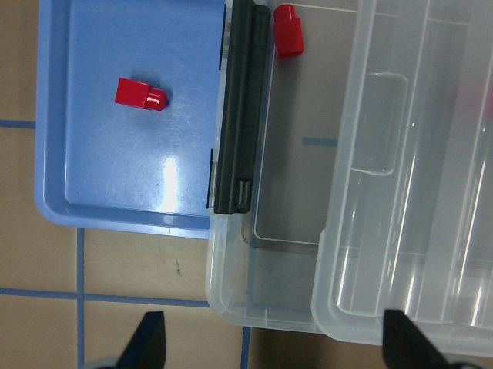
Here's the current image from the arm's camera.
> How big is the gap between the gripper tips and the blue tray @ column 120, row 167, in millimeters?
375
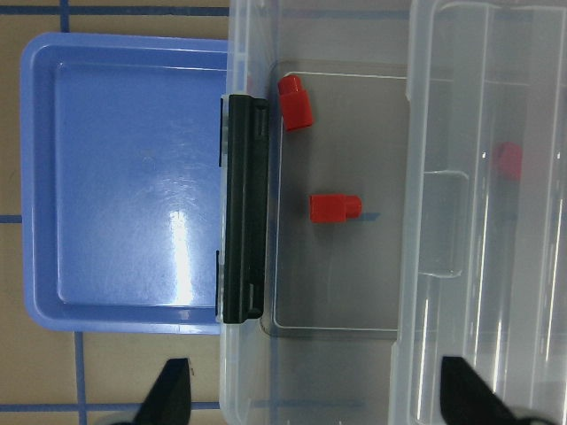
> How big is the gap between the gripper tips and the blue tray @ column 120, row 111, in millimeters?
418
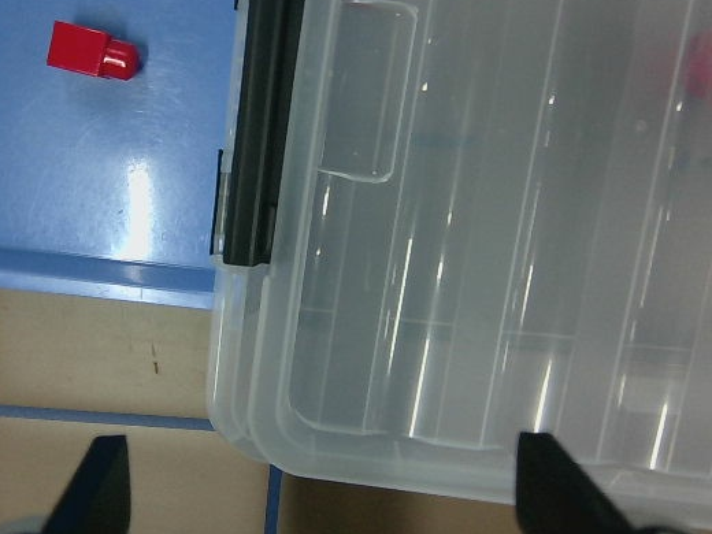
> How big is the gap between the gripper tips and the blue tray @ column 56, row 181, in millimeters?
373
